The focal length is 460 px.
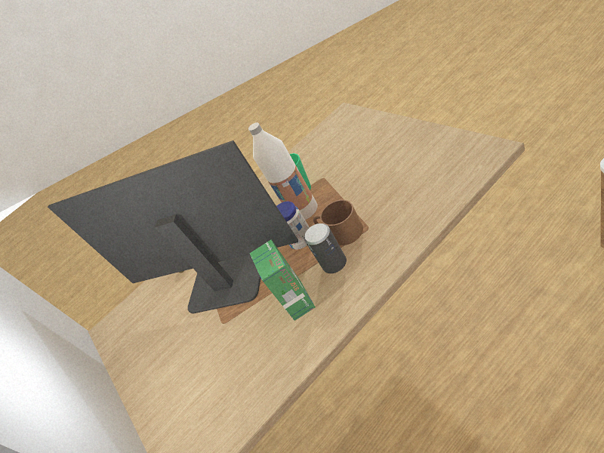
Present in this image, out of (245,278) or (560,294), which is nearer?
(245,278)

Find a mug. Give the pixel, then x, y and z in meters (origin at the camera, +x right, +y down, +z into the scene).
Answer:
(338, 214), at (0.098, -0.031, 1.231)

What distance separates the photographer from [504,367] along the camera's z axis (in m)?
1.748

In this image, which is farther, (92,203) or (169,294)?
(169,294)

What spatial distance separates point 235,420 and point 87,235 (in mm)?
594

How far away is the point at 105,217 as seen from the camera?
111.9cm

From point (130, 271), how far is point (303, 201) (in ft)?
1.695

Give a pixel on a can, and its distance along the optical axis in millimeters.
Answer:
(325, 248), 1077 millimeters

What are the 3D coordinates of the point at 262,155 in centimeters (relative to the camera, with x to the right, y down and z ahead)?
(-10.1, -18.2, 117.7)

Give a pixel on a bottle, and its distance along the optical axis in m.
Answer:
[281, 171], 1.207 m

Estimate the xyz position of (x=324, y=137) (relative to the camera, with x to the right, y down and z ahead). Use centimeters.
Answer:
(7.6, -30.4, 157.6)

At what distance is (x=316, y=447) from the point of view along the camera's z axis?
6.050 ft

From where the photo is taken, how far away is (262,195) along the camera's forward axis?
3.384ft

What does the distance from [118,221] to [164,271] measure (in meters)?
0.202

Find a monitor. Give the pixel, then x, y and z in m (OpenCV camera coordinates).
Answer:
(184, 224), at (-0.284, -0.005, 1.114)

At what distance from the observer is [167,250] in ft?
3.917

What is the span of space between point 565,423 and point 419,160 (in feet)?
3.420

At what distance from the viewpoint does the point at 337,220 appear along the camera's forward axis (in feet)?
4.069

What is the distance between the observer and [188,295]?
1319mm

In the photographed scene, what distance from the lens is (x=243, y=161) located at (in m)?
0.966

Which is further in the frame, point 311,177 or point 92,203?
point 311,177
